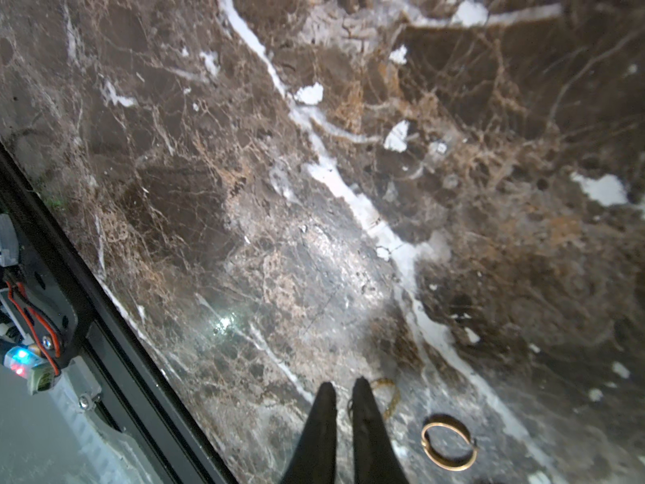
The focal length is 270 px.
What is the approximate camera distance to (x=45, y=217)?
8.41 inches

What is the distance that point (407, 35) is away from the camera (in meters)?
0.089

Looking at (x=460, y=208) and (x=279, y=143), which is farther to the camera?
(x=279, y=143)

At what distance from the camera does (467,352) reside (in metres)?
0.096

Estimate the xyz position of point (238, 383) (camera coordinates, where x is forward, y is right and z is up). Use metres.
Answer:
(0.152, -0.045, -0.072)

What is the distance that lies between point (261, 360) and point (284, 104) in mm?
114

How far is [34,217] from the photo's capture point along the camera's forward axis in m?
0.217

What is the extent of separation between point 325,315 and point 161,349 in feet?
0.397

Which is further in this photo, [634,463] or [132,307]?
[132,307]

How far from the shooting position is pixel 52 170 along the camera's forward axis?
7.90 inches

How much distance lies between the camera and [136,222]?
0.169 meters

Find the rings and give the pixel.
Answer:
(424,442)

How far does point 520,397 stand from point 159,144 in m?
0.193

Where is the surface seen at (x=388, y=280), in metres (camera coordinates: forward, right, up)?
(0.105, 0.026, -0.014)

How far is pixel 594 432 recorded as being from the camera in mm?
82

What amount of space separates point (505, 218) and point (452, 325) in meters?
0.040

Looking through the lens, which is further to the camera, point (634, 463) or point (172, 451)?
point (172, 451)

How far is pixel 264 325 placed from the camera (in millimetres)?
137
